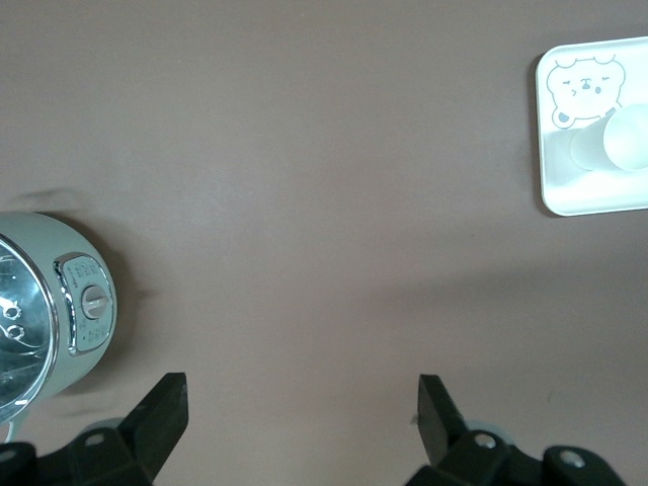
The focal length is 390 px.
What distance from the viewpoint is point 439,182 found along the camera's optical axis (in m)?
0.534

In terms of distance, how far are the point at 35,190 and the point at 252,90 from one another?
0.333 metres

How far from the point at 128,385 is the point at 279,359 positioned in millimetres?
225

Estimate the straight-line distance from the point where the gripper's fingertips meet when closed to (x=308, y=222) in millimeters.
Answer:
389

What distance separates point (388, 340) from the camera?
0.553m

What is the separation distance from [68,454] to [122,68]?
0.561 m

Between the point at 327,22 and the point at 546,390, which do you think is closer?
the point at 327,22

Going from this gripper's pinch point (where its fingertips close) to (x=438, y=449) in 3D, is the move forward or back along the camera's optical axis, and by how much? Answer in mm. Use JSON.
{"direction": "back", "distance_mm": 43}

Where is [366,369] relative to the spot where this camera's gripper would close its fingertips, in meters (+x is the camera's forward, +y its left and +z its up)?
(0.392, -0.065, -0.110)

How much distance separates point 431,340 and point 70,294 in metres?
0.458

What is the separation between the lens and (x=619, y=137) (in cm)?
45.4

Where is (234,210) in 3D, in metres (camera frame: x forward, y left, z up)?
(0.541, 0.128, 0.051)

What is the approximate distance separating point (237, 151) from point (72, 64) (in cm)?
25.2

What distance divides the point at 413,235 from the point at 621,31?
0.380 meters

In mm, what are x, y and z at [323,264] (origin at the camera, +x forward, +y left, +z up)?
(545, 5, -24)

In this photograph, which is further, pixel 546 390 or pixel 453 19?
pixel 546 390

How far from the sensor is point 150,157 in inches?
21.11

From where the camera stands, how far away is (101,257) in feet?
1.800

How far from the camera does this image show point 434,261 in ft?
1.780

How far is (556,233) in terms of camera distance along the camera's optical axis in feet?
1.762

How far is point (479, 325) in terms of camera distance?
0.549 meters

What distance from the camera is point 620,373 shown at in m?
0.552

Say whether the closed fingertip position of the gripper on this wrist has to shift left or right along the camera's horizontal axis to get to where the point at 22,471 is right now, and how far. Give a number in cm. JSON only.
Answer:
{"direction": "left", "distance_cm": 6.4}

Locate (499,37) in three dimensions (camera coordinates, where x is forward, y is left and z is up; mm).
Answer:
(518, -229, 279)
